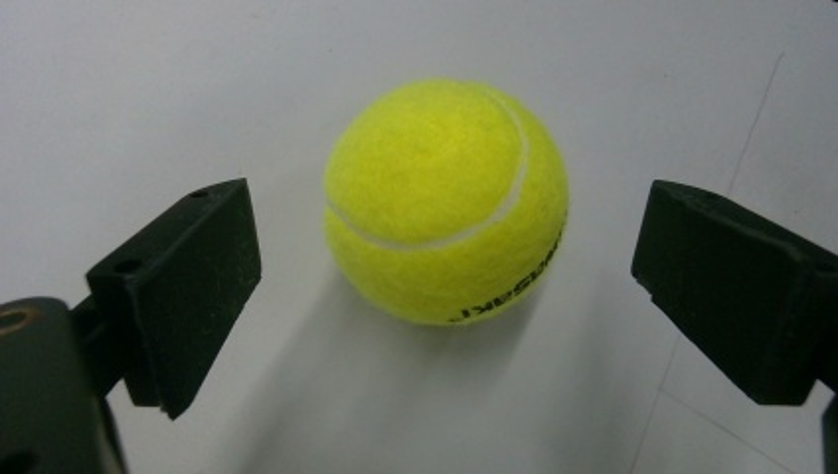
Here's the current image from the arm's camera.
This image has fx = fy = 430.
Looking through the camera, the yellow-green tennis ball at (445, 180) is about 0.089 metres away.
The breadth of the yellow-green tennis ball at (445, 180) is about 0.056 metres.
